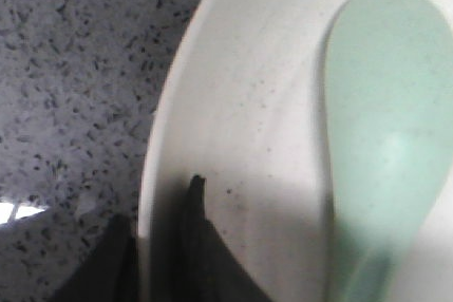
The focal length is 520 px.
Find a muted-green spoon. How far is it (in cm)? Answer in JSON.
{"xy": [393, 73], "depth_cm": 14.5}
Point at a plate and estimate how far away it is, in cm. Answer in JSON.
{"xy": [241, 115], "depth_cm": 14.1}
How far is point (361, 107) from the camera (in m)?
0.145
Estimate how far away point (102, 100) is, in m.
0.140
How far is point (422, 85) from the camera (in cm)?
14.6
